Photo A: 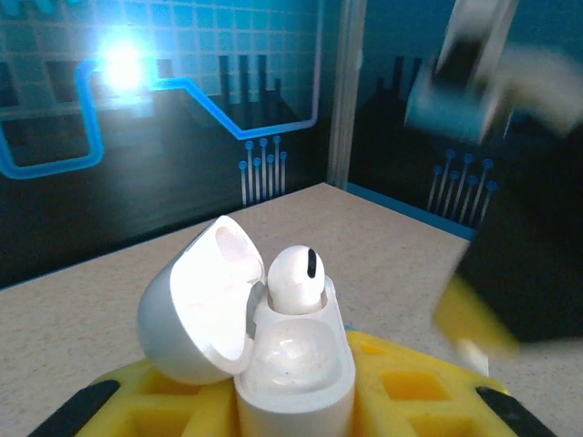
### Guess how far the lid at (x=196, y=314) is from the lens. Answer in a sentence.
In this image, the depth of the lid at (x=196, y=314) is roughly 5.4 centimeters.

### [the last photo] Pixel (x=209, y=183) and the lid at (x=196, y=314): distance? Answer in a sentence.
A string stretched from pixel (x=209, y=183) to the lid at (x=196, y=314) would measure 66.8 centimeters.

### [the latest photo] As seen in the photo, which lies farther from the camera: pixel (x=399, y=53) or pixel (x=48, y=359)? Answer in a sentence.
In terms of distance to the camera, between pixel (x=399, y=53) and pixel (x=48, y=359) the larger belongs to pixel (x=399, y=53).

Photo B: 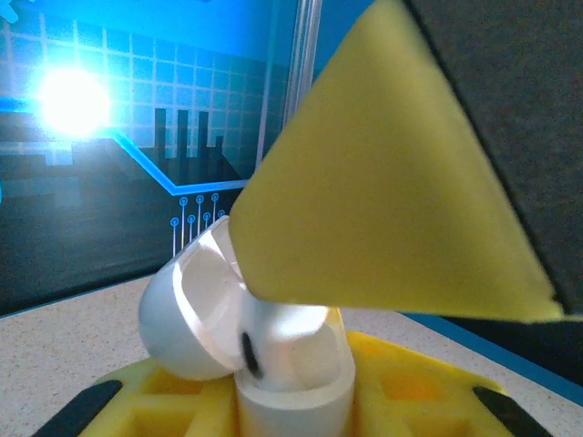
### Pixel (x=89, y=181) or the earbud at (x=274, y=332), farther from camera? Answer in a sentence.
Comparing how far pixel (x=89, y=181) and the earbud at (x=274, y=332) are from the camera, the farther is pixel (x=89, y=181).

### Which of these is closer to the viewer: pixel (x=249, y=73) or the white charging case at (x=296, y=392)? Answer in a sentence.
Pixel (x=249, y=73) and the white charging case at (x=296, y=392) differ in depth, and the closer of them is the white charging case at (x=296, y=392).

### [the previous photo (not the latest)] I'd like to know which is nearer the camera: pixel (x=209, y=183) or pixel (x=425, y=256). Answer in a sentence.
Between pixel (x=209, y=183) and pixel (x=425, y=256), the one closer to the camera is pixel (x=425, y=256).

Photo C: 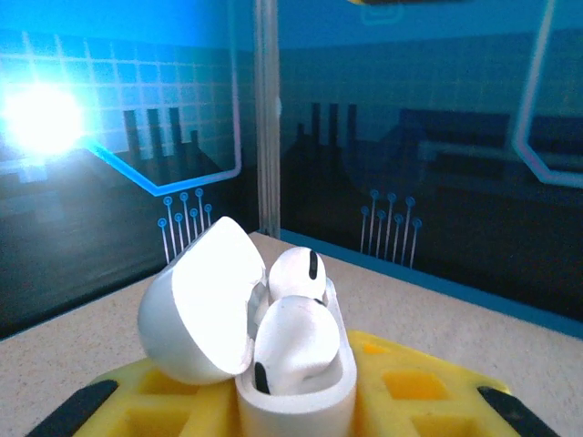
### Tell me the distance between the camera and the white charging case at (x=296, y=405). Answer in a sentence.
The white charging case at (x=296, y=405) is at a depth of 5.4 centimeters.

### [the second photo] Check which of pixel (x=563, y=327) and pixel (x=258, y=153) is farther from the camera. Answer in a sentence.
Checking pixel (x=563, y=327) against pixel (x=258, y=153), the farther from the camera turns out to be pixel (x=258, y=153).

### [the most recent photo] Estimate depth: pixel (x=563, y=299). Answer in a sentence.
From the lens, pixel (x=563, y=299) is about 54.5 centimeters away.

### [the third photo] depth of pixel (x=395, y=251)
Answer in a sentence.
Pixel (x=395, y=251) has a depth from the camera of 71.3 centimeters.

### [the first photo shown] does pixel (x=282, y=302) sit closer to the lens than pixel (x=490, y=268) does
yes

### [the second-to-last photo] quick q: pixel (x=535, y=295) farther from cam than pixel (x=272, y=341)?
no

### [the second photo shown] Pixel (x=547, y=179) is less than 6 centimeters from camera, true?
yes

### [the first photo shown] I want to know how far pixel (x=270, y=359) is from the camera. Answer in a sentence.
Looking through the camera, pixel (x=270, y=359) is about 6.4 centimeters away.

